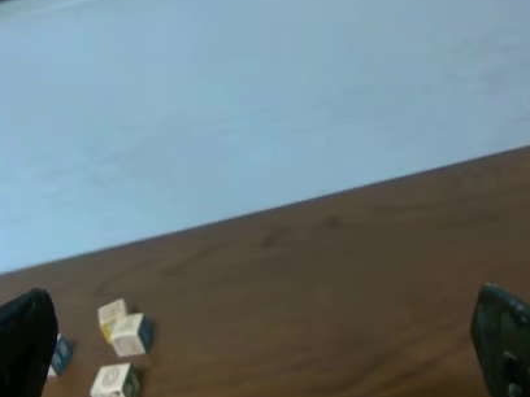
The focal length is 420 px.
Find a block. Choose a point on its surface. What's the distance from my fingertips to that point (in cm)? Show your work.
Where the fingertips would meet: pixel (255, 325), depth ≈ 9.5 cm
Block: pixel (131, 335), depth ≈ 43.2 cm
Ahead = object depth - fingertip depth = 43.2 - 9.5 = 33.7 cm
Right of the fingertips ≈ -12.8 cm
Down from the fingertips ≈ 13.5 cm
Straight-line distance = √(ahead² + right² + down²) = √(33.7² + (-12.8)² + 13.5²) = 38.5 cm
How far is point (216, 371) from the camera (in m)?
0.401
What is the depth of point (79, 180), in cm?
60.9
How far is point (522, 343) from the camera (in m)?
0.078
